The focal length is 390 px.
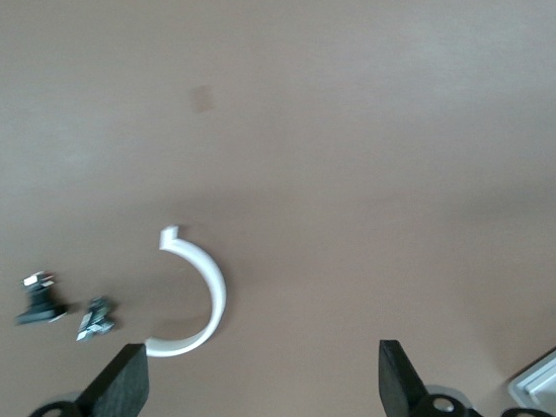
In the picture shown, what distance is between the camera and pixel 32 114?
1.641 feet

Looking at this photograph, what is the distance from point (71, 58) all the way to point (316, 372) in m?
0.523

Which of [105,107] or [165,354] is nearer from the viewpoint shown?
[105,107]

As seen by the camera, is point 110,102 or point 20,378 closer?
point 110,102

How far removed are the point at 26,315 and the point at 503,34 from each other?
70.1 cm

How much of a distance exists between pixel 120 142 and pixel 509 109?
48.5 cm

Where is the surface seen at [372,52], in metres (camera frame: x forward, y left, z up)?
(0.460, -0.112, 0.187)

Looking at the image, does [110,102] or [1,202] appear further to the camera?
[1,202]

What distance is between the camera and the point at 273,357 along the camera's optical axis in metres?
0.552

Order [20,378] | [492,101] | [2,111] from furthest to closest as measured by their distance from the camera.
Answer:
[20,378]
[2,111]
[492,101]

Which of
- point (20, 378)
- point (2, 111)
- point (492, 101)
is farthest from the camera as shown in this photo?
point (20, 378)

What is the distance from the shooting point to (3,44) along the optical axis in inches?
19.05

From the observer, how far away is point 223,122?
1.602 ft

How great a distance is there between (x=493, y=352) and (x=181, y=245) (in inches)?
17.67

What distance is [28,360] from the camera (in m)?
0.575

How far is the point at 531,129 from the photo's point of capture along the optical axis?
467mm

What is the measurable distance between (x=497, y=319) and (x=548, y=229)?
13.7 centimetres

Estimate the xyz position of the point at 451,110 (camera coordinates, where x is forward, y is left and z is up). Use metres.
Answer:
(0.469, -0.211, 0.119)

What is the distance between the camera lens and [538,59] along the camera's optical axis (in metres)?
0.450

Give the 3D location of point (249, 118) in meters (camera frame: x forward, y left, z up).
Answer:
(0.485, 0.035, 0.111)

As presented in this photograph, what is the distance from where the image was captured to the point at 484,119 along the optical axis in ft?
1.537

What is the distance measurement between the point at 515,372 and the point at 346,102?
44.0 cm

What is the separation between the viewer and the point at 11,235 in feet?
1.758
